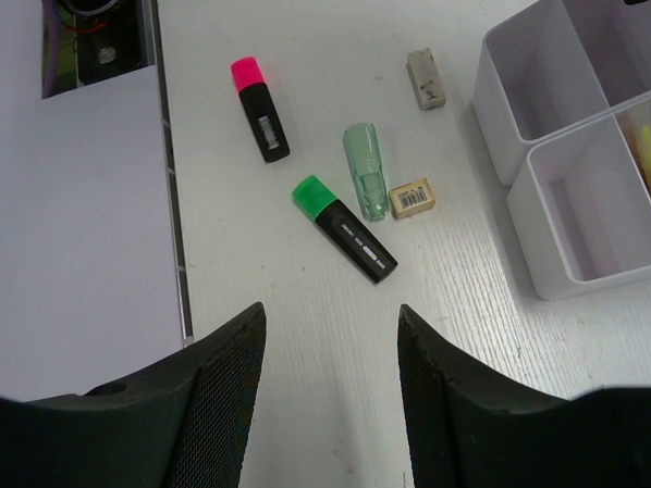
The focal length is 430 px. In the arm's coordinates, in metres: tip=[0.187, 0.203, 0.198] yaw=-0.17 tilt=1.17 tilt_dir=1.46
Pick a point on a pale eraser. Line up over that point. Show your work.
Pale eraser: pixel (425, 75)
Spot straight below the gripper: (372, 355)
Error right in the image ~ 0.048 m
Error up in the image ~ 0.235 m
Image right, in the arm's axes = (cos(yaw), sin(yaw)) = (cos(-0.17), sin(-0.17)) = (0.986, -0.169)
Image up, in the arm's axes = (-sin(yaw), cos(yaw)) = (0.169, 0.986)
Move = error right * image right + error up * image up = 0.048 * (0.986, -0.169) + 0.235 * (0.169, 0.986) = (0.087, 0.224) m
Goal = tip + move = (0.187, 0.203) + (0.087, 0.224) = (0.274, 0.427) m
Length of the move = sqrt(0.087**2 + 0.224**2) = 0.240 m
Lined up to begin with (within 0.02 m)? 0.240 >= 0.02, so no
